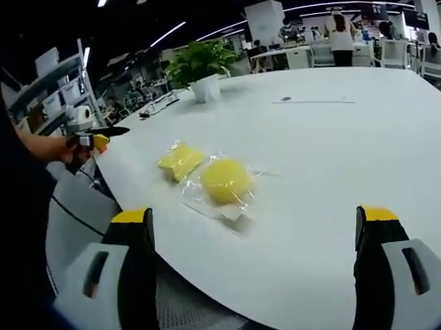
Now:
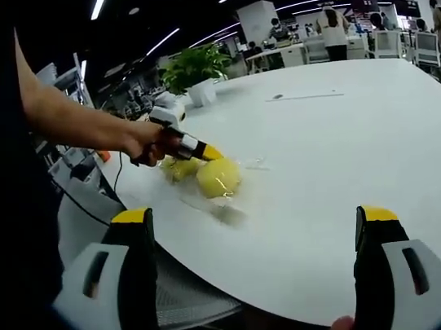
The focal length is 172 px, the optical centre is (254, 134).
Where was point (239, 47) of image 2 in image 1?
[243, 45]
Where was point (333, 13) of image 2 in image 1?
[342, 18]
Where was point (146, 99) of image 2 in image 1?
[147, 90]
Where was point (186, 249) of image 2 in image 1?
[186, 254]
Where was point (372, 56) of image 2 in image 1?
[378, 64]
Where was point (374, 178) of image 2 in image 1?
[382, 190]
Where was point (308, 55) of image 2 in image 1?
[313, 58]
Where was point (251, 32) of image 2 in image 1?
[257, 30]
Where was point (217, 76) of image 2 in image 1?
[222, 72]
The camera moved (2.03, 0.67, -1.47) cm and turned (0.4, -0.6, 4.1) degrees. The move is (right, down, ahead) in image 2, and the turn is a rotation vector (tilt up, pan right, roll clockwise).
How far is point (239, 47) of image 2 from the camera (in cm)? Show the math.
Match in image 1: (243, 45)
Lens distortion: too large to triangulate
Depth by eye: about 547.0 cm
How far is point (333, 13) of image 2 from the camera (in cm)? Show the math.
Match in image 1: (342, 18)
Lens distortion: too large to triangulate
Depth by eye: about 188.7 cm
